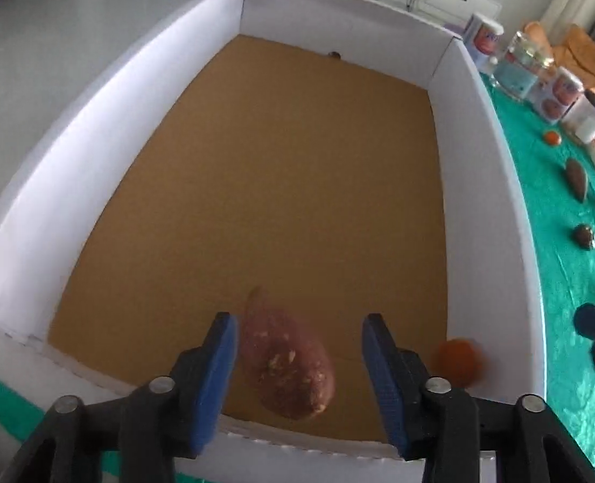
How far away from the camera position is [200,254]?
0.231 m

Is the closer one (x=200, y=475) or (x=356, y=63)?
(x=200, y=475)

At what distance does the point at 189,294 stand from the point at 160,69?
0.192m

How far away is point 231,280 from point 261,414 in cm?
9.3

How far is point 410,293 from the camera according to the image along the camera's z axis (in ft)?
0.820

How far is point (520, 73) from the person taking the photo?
1.469 ft

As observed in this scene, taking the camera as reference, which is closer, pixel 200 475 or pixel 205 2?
pixel 200 475

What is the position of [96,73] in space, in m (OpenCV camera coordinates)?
(-0.242, -0.201, 0.309)

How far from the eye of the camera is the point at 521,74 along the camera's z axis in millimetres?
448

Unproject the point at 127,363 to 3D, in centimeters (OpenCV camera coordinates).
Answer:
(-10.9, 7.8, 18.3)

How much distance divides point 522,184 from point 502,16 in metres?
2.785

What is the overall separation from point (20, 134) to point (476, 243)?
0.448 m

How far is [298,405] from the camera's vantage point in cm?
11.9

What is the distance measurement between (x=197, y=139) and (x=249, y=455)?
0.845 feet

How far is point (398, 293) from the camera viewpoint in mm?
248

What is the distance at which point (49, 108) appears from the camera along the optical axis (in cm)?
27.1

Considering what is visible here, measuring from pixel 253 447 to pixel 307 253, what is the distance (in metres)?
0.158

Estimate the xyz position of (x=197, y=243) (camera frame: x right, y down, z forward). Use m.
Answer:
(-0.072, 0.002, 0.234)

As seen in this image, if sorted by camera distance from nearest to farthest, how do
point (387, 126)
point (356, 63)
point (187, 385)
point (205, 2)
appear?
1. point (187, 385)
2. point (205, 2)
3. point (387, 126)
4. point (356, 63)

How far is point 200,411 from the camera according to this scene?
74mm

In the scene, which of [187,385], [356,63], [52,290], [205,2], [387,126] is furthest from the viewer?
[356,63]

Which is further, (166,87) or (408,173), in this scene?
(408,173)

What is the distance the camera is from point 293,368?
12.5 centimetres
